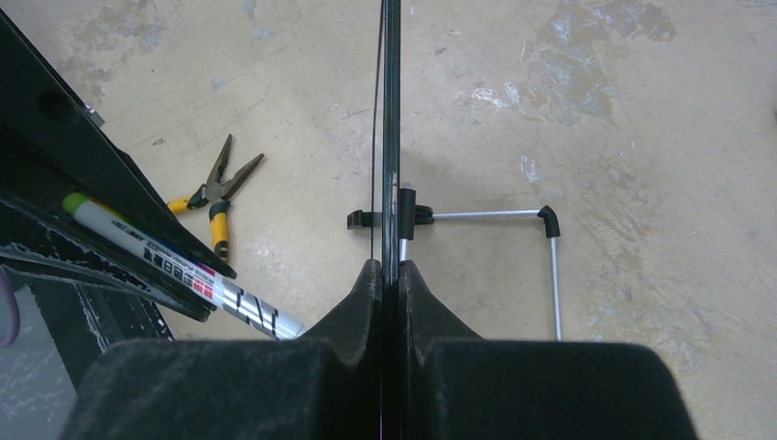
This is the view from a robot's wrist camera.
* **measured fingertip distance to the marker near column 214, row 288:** 63 mm
